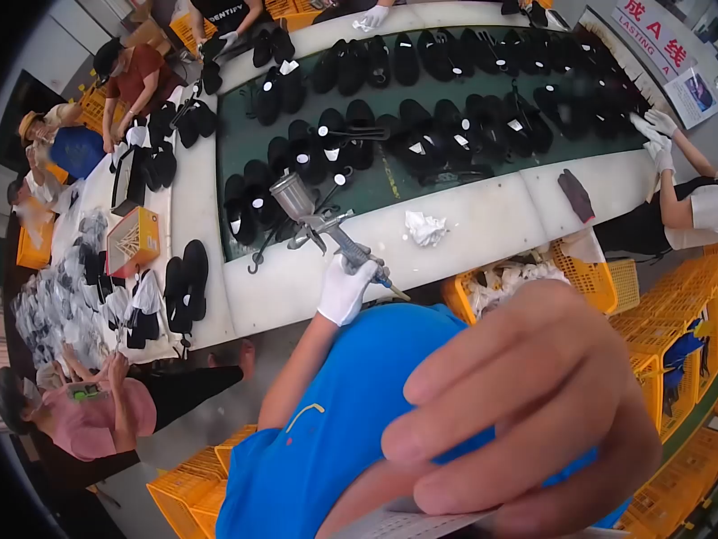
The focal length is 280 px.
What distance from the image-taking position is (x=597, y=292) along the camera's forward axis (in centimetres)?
79.0

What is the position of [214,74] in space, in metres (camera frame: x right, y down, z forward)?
(-0.669, -0.843, 0.860)

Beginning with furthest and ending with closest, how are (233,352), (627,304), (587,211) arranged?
1. (233,352)
2. (627,304)
3. (587,211)

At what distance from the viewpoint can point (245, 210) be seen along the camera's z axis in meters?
0.808

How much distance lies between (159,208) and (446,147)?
1045 millimetres

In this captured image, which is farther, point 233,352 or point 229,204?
point 233,352

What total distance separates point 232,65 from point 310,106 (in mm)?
490

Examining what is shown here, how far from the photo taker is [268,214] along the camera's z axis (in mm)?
800

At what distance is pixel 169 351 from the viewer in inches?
30.58

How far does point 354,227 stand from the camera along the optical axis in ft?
2.465

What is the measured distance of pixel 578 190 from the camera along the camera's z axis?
2.074 feet

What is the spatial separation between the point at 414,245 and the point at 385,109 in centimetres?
47.9

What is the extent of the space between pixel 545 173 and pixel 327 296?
30.01 inches

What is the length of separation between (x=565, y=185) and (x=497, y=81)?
0.479 meters

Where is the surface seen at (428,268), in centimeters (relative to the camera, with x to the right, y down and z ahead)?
(18.3, -0.1, 71.0)

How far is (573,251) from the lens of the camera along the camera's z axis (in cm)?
87.2

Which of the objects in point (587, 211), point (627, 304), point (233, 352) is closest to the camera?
point (587, 211)

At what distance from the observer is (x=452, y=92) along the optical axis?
780 millimetres

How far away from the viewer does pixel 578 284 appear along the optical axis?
0.916 m

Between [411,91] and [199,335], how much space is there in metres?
1.086

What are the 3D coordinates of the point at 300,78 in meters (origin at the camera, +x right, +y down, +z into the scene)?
(-0.234, -0.689, 0.812)

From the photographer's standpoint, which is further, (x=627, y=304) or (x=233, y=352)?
(x=233, y=352)
